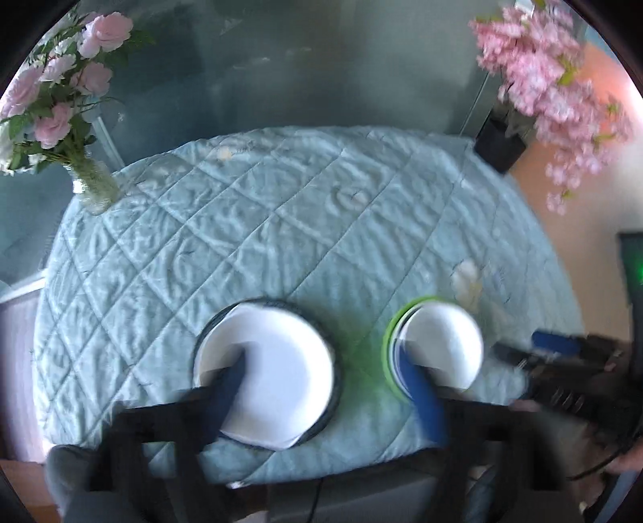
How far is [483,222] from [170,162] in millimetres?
630

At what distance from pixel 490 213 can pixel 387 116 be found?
0.389 meters

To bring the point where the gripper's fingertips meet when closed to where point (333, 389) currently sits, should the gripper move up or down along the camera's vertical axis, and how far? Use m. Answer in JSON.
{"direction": "down", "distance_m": 0.085}

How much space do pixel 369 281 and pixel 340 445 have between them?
0.209 m

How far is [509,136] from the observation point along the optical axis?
40.3cm

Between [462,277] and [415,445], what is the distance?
0.248m

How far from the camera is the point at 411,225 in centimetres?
36.7

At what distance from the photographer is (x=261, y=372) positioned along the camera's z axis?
25.7cm

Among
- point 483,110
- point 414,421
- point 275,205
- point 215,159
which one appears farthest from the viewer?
point 483,110

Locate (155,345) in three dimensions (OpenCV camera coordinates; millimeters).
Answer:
(-217, 86, 263)

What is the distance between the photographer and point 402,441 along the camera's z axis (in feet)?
0.783

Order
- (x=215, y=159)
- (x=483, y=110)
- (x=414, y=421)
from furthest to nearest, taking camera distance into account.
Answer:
(x=483, y=110)
(x=215, y=159)
(x=414, y=421)

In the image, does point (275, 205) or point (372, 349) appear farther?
point (275, 205)

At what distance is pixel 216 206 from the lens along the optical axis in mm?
359

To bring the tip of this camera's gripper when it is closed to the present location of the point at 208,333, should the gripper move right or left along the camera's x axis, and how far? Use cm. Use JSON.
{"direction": "left", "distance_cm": 12.5}

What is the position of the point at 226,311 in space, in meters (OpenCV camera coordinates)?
(-0.114, 0.038, 0.282)

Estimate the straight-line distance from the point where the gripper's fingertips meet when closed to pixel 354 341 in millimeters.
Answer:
168

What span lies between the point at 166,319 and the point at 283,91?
0.553 m

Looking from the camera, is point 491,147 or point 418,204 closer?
point 418,204

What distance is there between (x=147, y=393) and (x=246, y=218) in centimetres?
28.8

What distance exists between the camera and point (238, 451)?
0.727 ft

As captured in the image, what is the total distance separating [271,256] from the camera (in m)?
0.328

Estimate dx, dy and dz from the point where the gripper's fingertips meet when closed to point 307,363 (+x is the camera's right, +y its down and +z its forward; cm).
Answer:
(-1.5, 5.5, 12.6)

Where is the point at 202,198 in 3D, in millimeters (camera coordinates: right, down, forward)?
(-201, -136, 366)

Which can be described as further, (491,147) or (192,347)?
(491,147)

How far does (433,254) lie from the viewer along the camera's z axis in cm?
34.8

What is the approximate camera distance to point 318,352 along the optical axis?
25.0 cm
